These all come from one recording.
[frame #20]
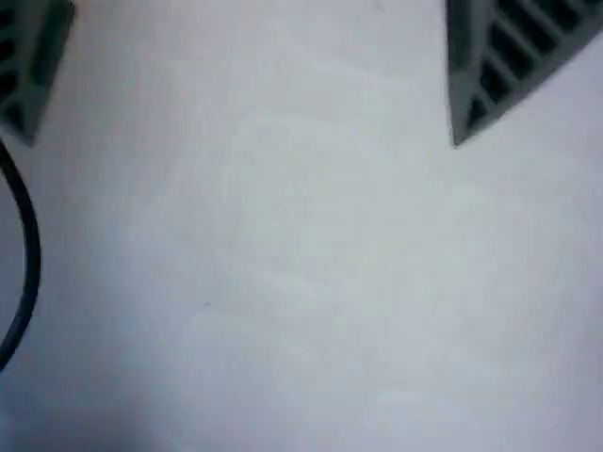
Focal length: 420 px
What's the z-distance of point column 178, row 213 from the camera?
27.1 cm.
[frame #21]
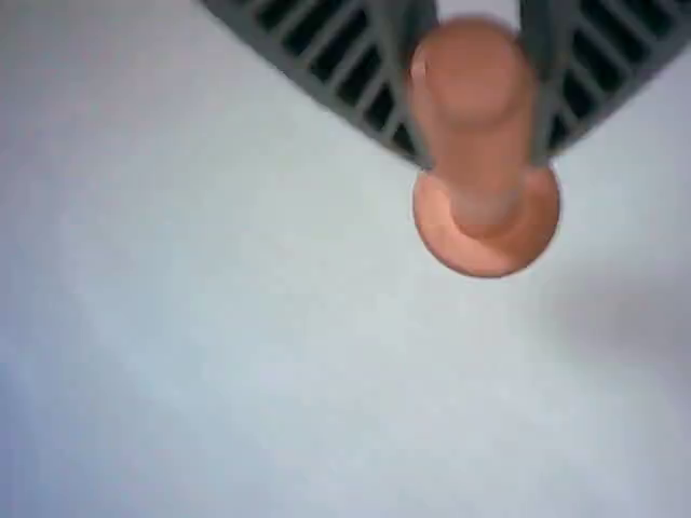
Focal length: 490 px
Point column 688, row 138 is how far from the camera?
18.8 cm.
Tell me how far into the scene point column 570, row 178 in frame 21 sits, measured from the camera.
19.4 cm.
